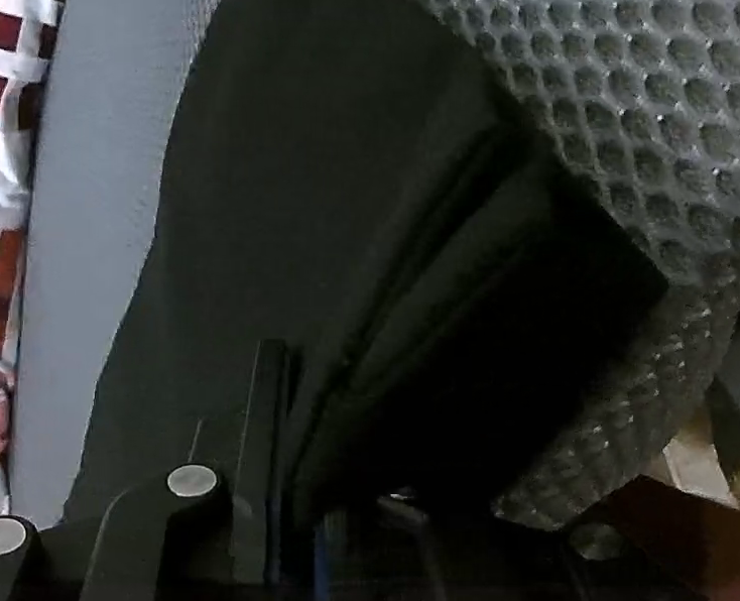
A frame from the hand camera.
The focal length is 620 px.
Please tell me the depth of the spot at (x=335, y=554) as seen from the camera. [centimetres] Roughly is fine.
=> 8 centimetres
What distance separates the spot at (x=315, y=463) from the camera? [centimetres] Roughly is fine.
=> 9 centimetres
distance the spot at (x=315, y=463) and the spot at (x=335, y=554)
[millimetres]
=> 16 millimetres
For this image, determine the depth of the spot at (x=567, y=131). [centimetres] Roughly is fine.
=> 9 centimetres
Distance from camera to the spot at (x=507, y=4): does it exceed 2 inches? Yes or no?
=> Yes
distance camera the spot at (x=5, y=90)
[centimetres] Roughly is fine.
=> 49 centimetres
